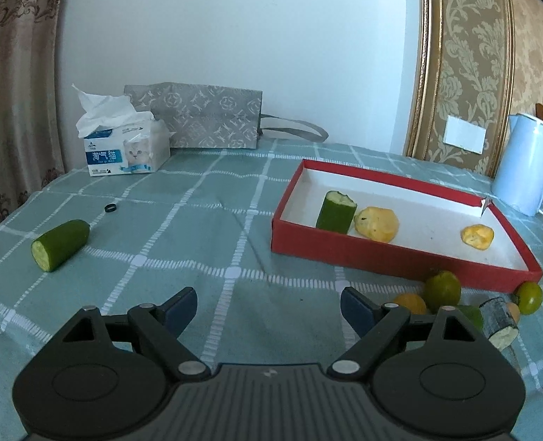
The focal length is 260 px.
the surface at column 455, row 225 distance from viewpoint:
30.4 cm.
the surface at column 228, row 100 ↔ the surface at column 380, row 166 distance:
33.2 cm.
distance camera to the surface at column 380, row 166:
50.5 cm.
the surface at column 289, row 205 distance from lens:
29.3 cm.
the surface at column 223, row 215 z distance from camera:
28.6 cm.
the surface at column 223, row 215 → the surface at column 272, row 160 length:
20.7 cm.
